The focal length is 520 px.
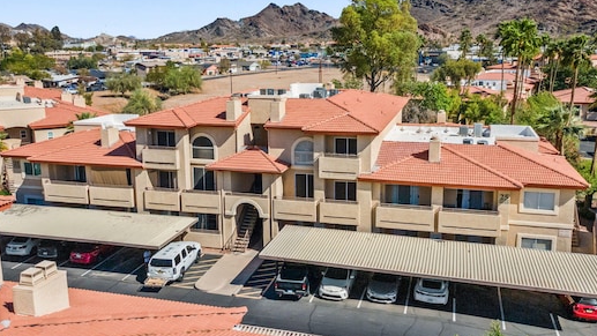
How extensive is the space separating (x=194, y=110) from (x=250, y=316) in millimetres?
17212

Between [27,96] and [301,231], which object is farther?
[27,96]

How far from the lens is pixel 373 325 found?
2651 cm

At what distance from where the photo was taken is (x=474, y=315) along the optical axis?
27322 mm

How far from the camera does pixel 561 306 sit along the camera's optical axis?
28.2 m

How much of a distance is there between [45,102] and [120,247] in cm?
3155

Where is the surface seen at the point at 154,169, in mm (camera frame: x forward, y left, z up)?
(37253, 10332, -75)

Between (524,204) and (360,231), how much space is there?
10.2m

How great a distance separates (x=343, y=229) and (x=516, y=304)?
11.5 m

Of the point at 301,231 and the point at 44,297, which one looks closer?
the point at 44,297

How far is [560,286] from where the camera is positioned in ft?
82.0

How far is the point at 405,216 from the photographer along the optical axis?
1264 inches

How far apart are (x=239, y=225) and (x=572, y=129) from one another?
99.4 feet

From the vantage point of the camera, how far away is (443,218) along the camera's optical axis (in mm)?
31388

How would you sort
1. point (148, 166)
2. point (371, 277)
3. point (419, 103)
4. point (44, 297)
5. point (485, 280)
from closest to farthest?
point (44, 297), point (485, 280), point (371, 277), point (148, 166), point (419, 103)

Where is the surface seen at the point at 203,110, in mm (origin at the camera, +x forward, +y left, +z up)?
(38599, 7057, 4312)

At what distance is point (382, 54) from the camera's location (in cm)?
6320

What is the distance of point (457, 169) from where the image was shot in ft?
105

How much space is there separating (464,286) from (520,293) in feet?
10.1

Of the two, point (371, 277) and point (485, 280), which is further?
point (371, 277)

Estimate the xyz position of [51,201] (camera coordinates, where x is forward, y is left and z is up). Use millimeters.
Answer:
(39861, 18827, -2542)

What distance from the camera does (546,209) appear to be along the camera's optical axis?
3102 cm

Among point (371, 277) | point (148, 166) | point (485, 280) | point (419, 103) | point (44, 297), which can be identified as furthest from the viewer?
point (419, 103)
